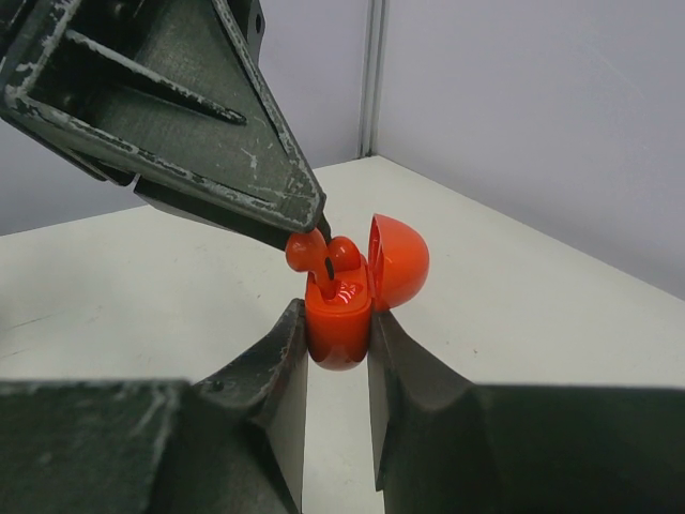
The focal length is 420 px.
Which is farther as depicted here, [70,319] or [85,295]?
[85,295]

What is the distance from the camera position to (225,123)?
0.119m

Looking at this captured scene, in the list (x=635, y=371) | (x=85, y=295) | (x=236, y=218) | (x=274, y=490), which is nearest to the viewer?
(x=274, y=490)

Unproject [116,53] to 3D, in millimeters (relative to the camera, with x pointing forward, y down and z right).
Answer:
(111, -56, -62)

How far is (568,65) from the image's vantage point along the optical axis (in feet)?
1.829

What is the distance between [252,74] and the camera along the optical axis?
120mm

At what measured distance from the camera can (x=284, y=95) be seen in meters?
0.777

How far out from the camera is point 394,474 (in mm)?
80

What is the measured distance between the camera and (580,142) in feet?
1.884

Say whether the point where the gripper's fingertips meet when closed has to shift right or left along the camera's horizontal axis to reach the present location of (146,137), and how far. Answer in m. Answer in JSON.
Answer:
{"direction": "left", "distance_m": 0.055}

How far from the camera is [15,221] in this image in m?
0.619

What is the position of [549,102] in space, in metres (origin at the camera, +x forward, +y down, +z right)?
(0.592, -0.226, 0.294)

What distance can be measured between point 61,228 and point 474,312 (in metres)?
0.547

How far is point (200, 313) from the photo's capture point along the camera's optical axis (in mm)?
434

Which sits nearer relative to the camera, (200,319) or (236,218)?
(236,218)

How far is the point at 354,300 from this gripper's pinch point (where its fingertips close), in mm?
29

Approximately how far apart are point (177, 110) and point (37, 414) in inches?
4.15

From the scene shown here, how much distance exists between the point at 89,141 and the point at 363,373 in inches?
12.35

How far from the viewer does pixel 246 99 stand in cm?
12.0

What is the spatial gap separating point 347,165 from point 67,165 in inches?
18.45

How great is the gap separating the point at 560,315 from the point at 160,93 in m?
0.472

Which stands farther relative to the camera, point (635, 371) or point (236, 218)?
point (635, 371)

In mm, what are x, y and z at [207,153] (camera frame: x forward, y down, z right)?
(117, -30, -39)

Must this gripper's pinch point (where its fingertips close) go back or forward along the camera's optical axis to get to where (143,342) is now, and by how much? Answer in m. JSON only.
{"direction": "forward", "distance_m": 0.246}

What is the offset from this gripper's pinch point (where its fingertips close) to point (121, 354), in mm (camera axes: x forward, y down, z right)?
(231, 70, -203)

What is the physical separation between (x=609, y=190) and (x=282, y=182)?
59.0 cm

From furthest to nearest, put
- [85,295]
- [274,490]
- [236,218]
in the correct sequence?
[85,295]
[236,218]
[274,490]
